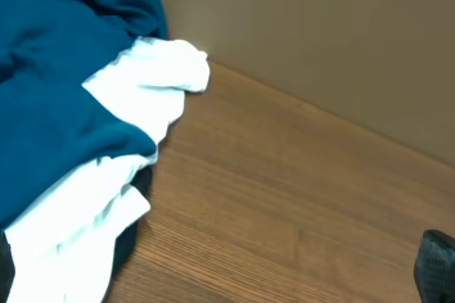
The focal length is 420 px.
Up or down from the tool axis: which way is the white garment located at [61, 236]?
down
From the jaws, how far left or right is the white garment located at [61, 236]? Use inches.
left: 3.8 in
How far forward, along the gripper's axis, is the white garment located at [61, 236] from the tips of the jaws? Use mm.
122 mm
